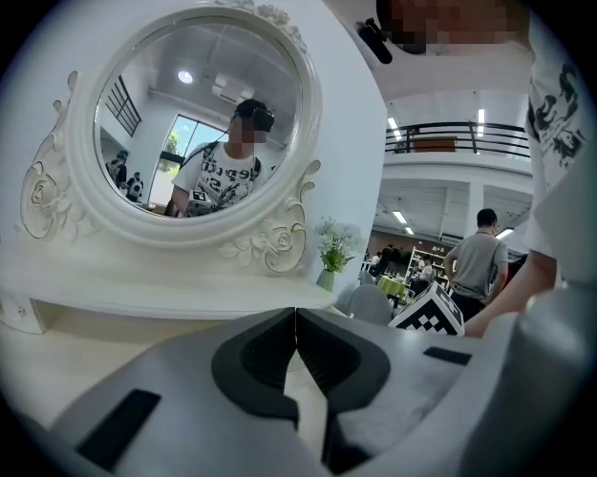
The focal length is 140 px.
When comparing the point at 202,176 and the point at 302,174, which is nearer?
the point at 202,176

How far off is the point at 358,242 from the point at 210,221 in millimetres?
329

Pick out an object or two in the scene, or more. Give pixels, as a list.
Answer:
- oval mirror (204, 118)

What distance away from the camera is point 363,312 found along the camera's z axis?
0.651m

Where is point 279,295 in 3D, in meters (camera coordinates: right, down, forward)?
(-0.039, 0.116, 0.281)

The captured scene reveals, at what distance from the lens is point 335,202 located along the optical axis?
0.489 m

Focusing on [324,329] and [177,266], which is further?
[177,266]

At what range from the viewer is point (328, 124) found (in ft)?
1.266

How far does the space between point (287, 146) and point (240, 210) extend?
0.655 feet

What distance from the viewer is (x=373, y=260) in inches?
204.52

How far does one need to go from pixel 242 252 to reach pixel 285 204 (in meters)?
0.143

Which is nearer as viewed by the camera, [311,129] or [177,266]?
[177,266]

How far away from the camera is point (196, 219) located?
219 mm

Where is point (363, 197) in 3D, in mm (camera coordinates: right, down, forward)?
(310, -194, 644)

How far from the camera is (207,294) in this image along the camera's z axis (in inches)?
8.09

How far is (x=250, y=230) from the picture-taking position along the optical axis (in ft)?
0.954

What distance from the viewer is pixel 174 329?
14.8 centimetres

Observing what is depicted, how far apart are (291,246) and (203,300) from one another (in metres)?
0.219
